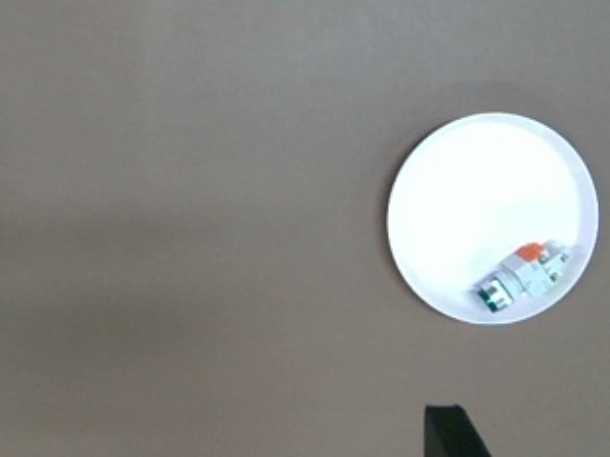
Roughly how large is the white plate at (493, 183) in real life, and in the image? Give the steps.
Actual size ≈ 18.2 cm
Edge pixels: (492, 114), (492, 324)
Size in pixels = 324 − 114 = 210 px
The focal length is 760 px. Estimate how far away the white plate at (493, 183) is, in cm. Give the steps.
Distance = focal length × actual size / size in pixels = 760 × 18.2 / 210 = 65.9 cm
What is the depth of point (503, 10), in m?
0.66
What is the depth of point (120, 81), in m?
0.66
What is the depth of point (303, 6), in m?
0.66
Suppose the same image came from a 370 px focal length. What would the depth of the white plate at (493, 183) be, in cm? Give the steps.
Distance = focal length × actual size / size in pixels = 370 × 18.2 / 210 = 32.1 cm
